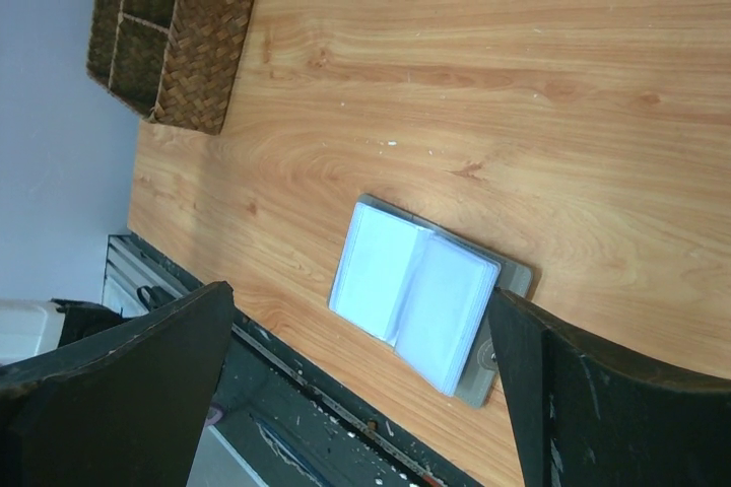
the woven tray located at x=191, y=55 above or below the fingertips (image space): Above.
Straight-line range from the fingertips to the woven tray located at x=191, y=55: 41.4 cm.
